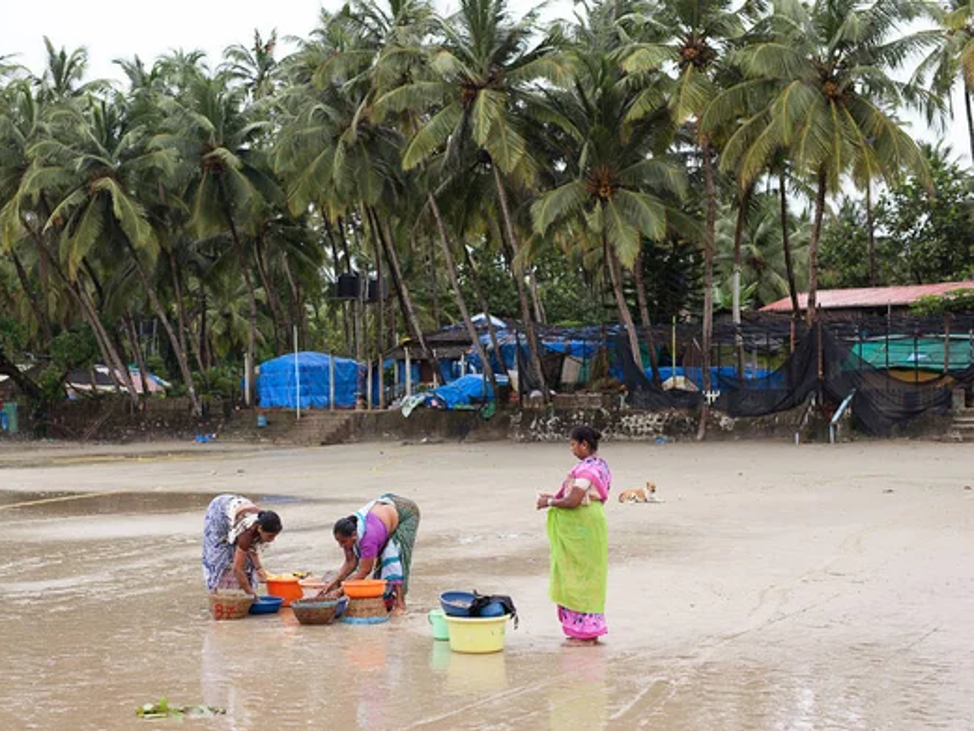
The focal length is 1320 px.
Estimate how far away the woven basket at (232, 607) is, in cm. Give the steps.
Opposite edges: (209, 601), (254, 600)
Physical size ≈ 30.5 cm
Size in pixels = √((254 − 209)² + (601 − 600)²) = 45 px
Depth = focal length × physical size / size in pixels = 1320 × 30.5 / 45 = 894.7 cm
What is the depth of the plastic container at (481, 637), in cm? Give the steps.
Opposite edges: (446, 624), (509, 623)
Physical size ≈ 37.0 cm
Size in pixels = √((509 − 446)² + (624 − 623)²) = 63 px
Depth = focal length × physical size / size in pixels = 1320 × 37.0 / 63 = 775.2 cm
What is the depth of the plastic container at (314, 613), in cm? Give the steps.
Opposite edges: (291, 608), (338, 608)
Physical size ≈ 30.6 cm
Size in pixels = 338 − 291 = 47 px
Depth = focal length × physical size / size in pixels = 1320 × 30.6 / 47 = 859.4 cm
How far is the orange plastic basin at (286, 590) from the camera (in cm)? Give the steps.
Opposite edges: (266, 590), (303, 590)
Physical size ≈ 26.5 cm
Size in pixels = 303 − 266 = 37 px
Depth = focal length × physical size / size in pixels = 1320 × 26.5 / 37 = 945.4 cm
